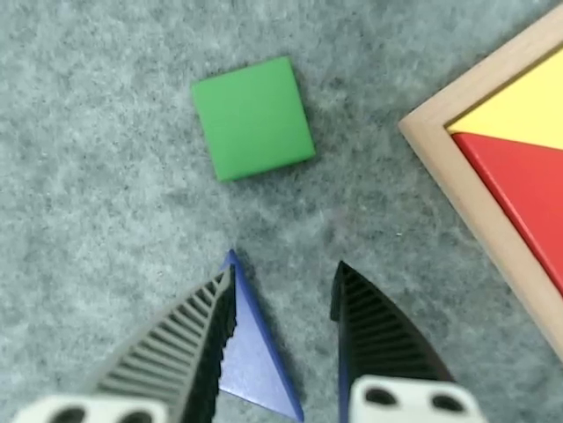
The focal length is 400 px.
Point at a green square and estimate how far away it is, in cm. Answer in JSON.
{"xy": [254, 118], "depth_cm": 13.7}
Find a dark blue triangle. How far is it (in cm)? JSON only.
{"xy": [251, 352], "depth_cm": 15.2}
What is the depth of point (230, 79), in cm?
13.5
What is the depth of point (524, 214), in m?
0.134
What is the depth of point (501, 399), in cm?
15.4
